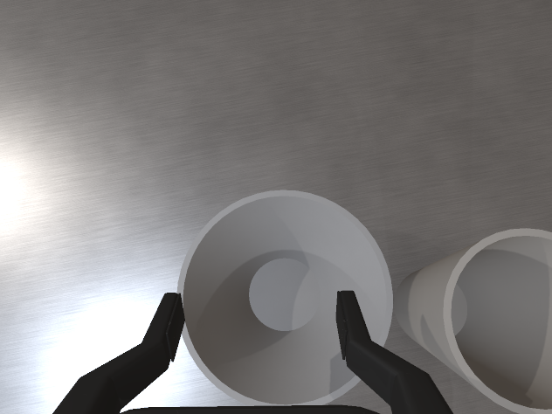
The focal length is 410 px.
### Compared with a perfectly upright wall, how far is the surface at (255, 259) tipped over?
Approximately 31°

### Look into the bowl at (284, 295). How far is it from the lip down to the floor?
Approximately 5.2cm

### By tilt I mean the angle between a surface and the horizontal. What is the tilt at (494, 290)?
Approximately 84°

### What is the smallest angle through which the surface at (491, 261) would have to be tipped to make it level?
Approximately 85°

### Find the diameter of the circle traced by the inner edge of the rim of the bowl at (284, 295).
Approximately 10.7cm

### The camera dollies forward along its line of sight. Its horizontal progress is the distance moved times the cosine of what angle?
Approximately 79°

